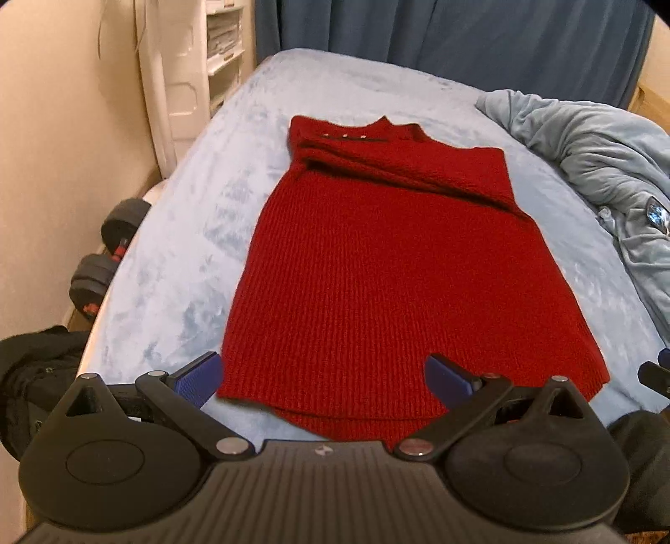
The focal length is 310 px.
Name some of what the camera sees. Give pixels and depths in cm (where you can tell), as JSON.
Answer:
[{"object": "red knit sweater", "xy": [389, 268], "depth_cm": 37.4}, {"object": "black bag", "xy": [29, 368]}, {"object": "light blue bed", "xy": [176, 250], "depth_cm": 35.5}]

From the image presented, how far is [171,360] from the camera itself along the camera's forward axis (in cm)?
26.8

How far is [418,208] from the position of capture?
46.2cm

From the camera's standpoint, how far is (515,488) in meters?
0.042

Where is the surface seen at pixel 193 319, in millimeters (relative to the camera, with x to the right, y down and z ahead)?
(-136, 38, 300)

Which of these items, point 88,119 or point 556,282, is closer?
point 556,282

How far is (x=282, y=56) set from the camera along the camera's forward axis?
1011 millimetres

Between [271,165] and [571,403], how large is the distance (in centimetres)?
50.5

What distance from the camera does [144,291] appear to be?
1.026 ft

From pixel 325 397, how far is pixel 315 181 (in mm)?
326

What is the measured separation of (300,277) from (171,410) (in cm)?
27.4

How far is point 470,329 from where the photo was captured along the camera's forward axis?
33.5 centimetres

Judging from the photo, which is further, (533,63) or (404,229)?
(533,63)

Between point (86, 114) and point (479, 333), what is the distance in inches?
39.46

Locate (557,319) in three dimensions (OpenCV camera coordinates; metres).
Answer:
(0.334, 0.054, 0.361)

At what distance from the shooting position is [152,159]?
1023 millimetres

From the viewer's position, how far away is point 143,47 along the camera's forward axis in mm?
666

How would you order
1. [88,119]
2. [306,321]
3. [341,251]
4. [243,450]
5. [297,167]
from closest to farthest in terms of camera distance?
[243,450]
[306,321]
[341,251]
[297,167]
[88,119]
